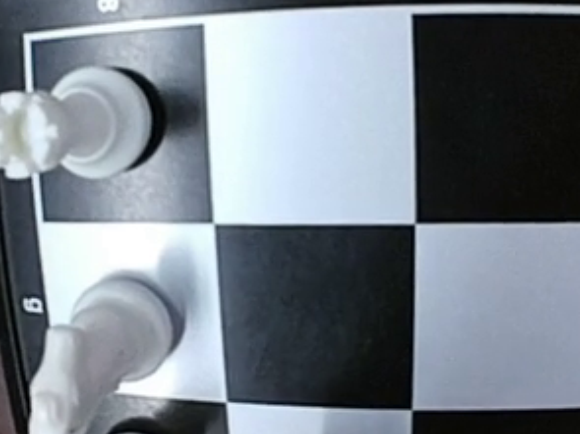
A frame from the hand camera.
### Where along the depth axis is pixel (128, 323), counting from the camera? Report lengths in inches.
4.0 inches

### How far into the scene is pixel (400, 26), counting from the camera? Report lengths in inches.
3.7 inches

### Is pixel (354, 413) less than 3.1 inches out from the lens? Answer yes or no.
No

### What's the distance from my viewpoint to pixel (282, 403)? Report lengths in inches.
4.3 inches

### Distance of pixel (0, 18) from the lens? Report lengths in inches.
4.1 inches

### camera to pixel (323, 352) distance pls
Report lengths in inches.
4.2 inches

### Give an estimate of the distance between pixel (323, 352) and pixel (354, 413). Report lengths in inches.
0.5 inches

